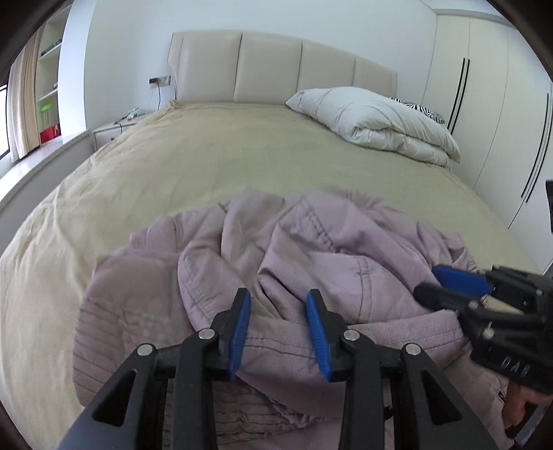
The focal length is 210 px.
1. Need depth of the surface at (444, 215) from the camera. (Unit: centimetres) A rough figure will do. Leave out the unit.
44
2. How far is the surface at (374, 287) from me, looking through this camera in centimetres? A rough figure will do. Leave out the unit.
13
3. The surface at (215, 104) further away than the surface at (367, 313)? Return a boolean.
true
